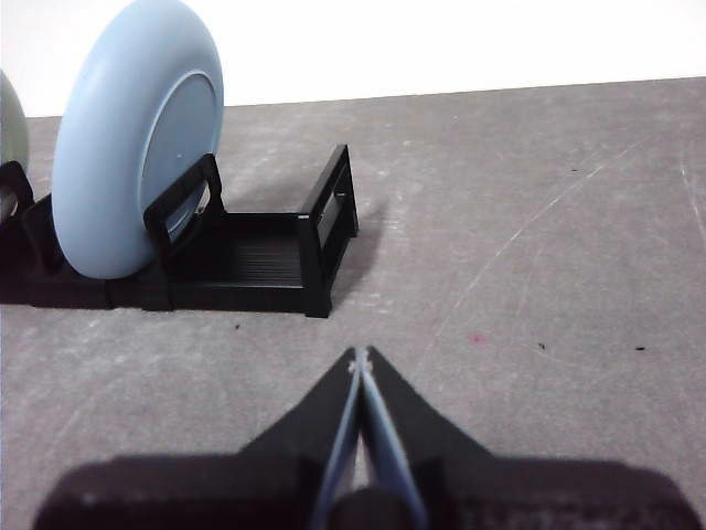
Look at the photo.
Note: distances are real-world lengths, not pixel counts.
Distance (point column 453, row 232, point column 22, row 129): 39cm
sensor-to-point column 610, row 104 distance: 62cm
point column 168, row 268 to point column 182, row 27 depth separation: 5cm
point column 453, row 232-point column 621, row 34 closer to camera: point column 453, row 232
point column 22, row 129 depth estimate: 45cm
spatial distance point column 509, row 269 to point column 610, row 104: 38cm
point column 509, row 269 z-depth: 36cm
